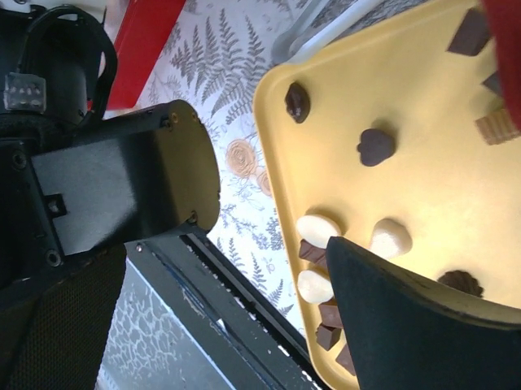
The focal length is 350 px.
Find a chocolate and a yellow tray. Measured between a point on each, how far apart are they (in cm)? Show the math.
Chocolate: at (296, 99), depth ≈ 28.5 cm
Yellow tray: at (466, 190), depth ≈ 23.3 cm
Offset in the image plane ≈ 12.8 cm
Depth offset = 28.5 - 23.3 = 5.2 cm
Straight-line distance = √(offset in the image plane² + depth offset²) = √(12.8² + 5.2²) = 13.8 cm
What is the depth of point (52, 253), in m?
0.123
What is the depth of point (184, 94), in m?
0.384
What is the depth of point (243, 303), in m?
0.412
